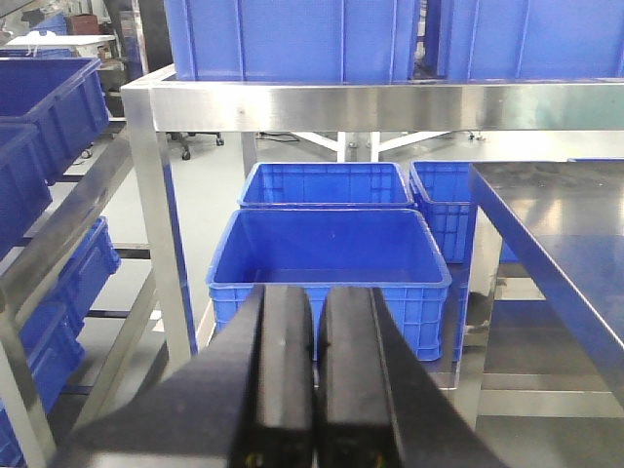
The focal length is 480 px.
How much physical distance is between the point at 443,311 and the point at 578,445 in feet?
1.809

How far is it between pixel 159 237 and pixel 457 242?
717 millimetres

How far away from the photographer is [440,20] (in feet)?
2.138

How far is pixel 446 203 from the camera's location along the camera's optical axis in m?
1.100

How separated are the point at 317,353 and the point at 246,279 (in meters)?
0.960

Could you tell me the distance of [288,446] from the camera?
7.5cm

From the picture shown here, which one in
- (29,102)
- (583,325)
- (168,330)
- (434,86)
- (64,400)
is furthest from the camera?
(64,400)

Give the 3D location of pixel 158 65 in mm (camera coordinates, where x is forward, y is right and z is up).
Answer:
(888, -262, 270)

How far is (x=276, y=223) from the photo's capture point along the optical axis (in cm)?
108.2

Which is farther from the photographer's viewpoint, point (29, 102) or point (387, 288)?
point (29, 102)

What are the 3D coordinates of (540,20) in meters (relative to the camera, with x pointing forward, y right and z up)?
(0.620, 0.307, 0.246)

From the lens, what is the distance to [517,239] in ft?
1.613

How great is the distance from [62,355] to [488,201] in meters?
0.994

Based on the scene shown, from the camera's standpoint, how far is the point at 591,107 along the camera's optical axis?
60.2cm

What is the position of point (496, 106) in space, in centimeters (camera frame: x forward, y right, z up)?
(60.5, 24.5, 13.3)

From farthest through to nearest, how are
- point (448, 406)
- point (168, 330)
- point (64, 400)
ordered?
point (64, 400) > point (168, 330) > point (448, 406)

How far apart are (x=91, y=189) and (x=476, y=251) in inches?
28.97

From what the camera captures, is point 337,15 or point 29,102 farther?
point 29,102

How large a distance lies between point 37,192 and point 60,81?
35.3cm

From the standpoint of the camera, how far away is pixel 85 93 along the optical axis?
1040mm

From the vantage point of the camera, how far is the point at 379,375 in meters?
0.080

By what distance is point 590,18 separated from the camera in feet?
2.022

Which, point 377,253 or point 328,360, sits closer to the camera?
point 328,360
